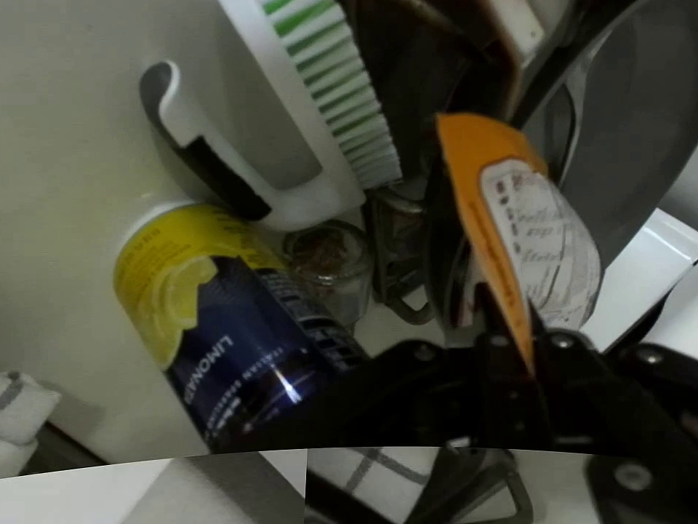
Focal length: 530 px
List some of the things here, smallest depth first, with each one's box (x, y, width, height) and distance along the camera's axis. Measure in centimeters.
1. white scrub brush: [140, 0, 261, 231]; 15.1 cm
2. blue and yellow can: [113, 205, 253, 247]; 15.7 cm
3. small glass jar: [282, 220, 90, 109]; 24.2 cm

